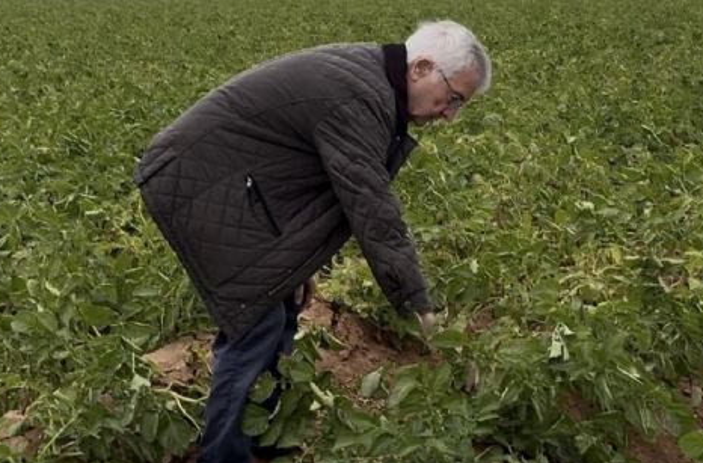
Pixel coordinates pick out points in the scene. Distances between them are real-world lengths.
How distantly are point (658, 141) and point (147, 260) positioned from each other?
407 centimetres

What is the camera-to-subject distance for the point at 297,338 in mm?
3439

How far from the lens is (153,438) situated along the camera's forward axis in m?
3.22

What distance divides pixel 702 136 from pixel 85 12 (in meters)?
21.3

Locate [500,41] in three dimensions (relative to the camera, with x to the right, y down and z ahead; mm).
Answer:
(2203, -2818, 16014)

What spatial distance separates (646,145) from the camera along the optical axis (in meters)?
7.25

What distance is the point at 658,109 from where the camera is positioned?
7.72 metres

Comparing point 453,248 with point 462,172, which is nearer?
point 453,248

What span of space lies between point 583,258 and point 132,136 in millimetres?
3889

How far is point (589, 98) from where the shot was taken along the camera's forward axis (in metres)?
8.37

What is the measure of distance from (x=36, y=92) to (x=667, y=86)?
562 centimetres

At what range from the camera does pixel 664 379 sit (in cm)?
364

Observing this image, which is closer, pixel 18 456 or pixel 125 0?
pixel 18 456

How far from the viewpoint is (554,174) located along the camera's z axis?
18.1 feet

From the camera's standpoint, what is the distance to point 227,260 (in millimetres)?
2916

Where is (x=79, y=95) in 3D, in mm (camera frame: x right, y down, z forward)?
(-2305, -1149, 9185)

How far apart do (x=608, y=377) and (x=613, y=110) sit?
5.32m

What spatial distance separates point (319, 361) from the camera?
367 centimetres

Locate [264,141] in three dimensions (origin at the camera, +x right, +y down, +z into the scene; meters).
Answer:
(-0.23, -0.24, 2.89)

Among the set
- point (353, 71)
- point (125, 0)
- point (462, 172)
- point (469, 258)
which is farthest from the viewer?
point (125, 0)

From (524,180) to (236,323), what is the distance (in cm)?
280

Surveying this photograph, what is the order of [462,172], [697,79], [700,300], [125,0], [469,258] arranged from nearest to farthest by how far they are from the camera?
[700,300]
[469,258]
[462,172]
[697,79]
[125,0]

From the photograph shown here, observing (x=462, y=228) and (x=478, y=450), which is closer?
(x=478, y=450)
